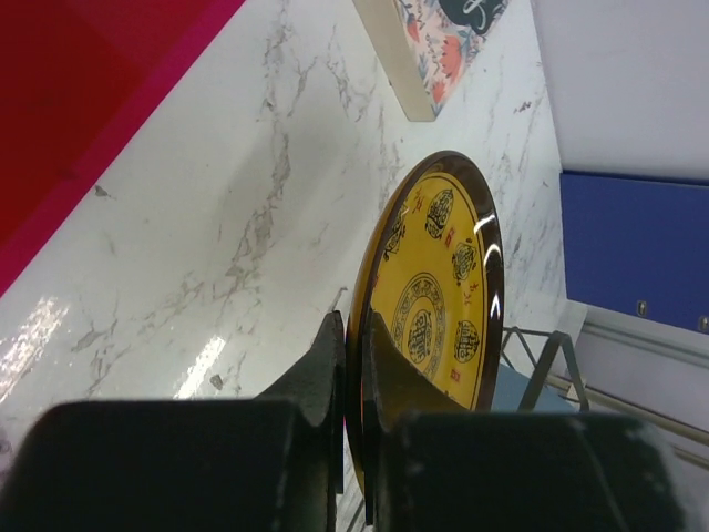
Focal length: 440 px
Judging by eye, the plate at [438, 288] is 20.4 centimeters from the camera.
The distance from the camera to the spot at pixel [589, 200] comes out to 58.5 centimeters.
Of the spot at pixel [378, 368] and the spot at pixel [394, 326], the one with the larger depth is the spot at pixel [394, 326].
From where the picture was taken, the spot at pixel [692, 338] is about 83.2 centimeters away.
The spot at pixel [378, 249] appears at a camera distance of 12.6 centimeters.
From the camera's viewpoint, the closer of the spot at pixel [27, 226] and the spot at pixel [254, 58] is the spot at pixel [27, 226].
A string stretched from the spot at pixel [394, 326] to the plate at [438, 288] would measure 3.8 centimeters.
A string stretched from the spot at pixel [378, 368] to the spot at pixel [254, 58] would measure 17.3 centimeters.
